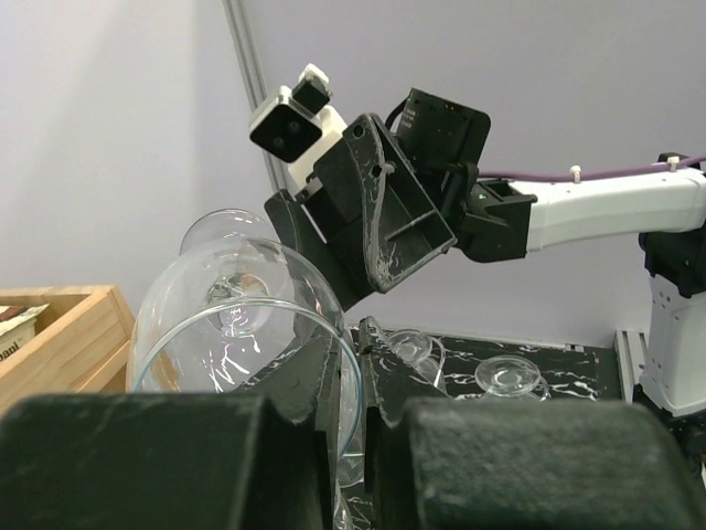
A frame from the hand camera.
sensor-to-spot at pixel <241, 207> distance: 37 inches.
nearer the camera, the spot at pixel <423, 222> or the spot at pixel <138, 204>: The spot at pixel <423, 222>.
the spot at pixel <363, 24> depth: 31 inches.
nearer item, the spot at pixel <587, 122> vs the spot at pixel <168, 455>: The spot at pixel <168, 455>.
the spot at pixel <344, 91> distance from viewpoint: 34 inches.
